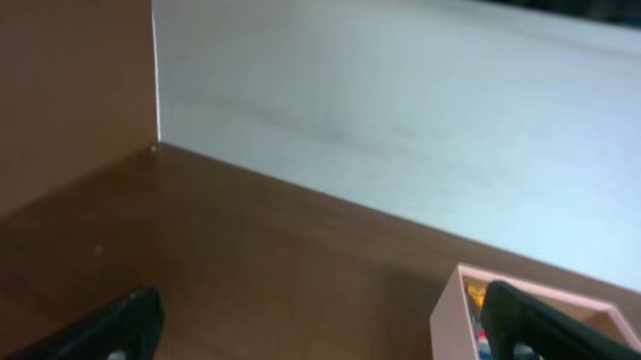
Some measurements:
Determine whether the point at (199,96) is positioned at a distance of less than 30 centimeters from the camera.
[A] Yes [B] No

B

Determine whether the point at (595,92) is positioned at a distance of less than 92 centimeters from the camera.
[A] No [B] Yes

B

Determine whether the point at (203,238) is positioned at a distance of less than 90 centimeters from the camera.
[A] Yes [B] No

A

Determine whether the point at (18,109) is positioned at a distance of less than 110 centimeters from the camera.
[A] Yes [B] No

A

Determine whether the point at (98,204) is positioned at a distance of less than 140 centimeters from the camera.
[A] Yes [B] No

A

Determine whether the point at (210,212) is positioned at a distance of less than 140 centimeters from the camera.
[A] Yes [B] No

A

